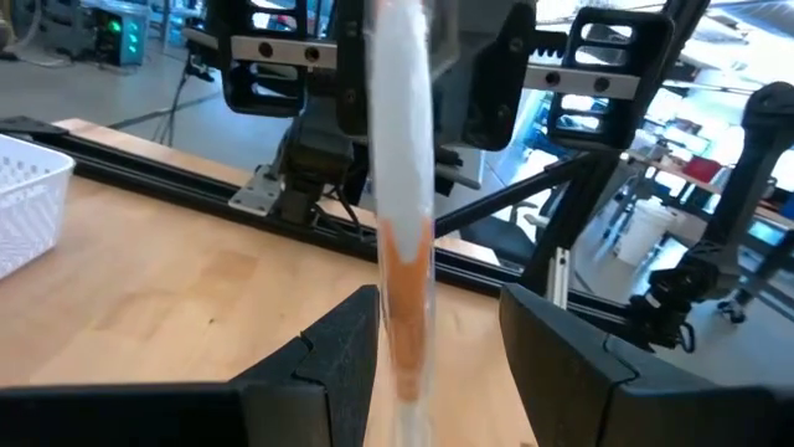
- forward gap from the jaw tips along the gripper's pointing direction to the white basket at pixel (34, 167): 259 mm
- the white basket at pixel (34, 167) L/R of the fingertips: Left
